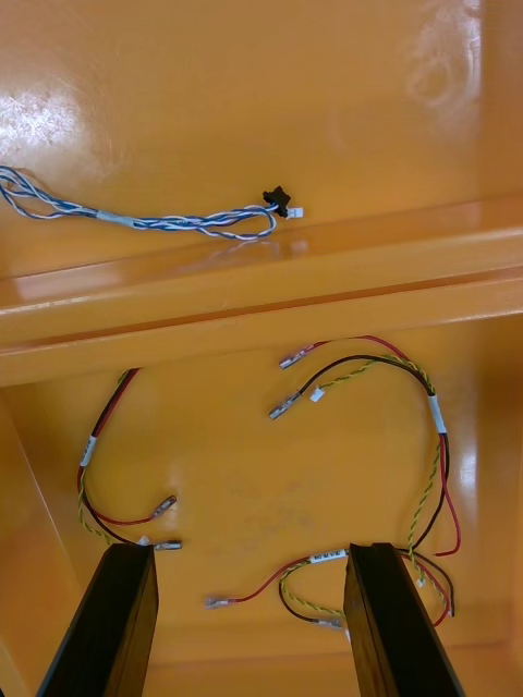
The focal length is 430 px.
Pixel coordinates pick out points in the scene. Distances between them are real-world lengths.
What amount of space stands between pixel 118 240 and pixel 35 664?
256 millimetres

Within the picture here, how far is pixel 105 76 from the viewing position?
0.192 metres

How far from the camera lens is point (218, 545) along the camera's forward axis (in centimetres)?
28.5

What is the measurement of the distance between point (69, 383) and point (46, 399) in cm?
1.9

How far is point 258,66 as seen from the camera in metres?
0.189

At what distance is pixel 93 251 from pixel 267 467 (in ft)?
0.520

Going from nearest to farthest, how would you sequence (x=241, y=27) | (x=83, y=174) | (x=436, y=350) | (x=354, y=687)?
1. (x=241, y=27)
2. (x=83, y=174)
3. (x=436, y=350)
4. (x=354, y=687)

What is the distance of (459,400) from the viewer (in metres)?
0.243

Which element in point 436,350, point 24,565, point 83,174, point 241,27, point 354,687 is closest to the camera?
point 241,27

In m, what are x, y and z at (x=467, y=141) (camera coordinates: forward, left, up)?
(0.197, -0.100, 0.096)

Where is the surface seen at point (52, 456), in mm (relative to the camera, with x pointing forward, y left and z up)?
(266, 124, -68)

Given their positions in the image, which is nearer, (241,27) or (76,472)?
(241,27)

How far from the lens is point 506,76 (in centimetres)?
18.8

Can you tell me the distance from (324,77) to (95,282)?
136 mm

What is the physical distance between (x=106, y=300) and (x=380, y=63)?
15.7cm

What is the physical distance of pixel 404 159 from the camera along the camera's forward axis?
0.200 meters

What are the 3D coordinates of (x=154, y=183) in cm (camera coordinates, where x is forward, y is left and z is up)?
(20.7, 4.7, 8.0)

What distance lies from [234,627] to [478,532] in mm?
185

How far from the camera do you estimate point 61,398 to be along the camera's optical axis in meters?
0.252

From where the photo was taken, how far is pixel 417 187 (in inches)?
8.05

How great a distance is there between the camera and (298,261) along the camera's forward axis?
0.157 metres

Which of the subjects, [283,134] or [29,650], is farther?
[29,650]

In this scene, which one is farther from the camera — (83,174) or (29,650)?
(29,650)
